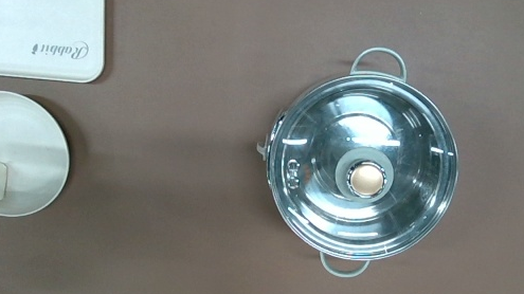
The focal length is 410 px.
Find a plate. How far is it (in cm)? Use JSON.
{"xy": [26, 149], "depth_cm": 65.0}
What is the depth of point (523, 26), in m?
0.620
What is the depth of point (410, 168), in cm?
58.7
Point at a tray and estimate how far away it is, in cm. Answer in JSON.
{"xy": [37, 2], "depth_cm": 61.7}
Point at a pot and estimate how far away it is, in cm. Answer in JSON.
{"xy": [363, 178], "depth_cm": 47.1}
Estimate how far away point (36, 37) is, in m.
0.626
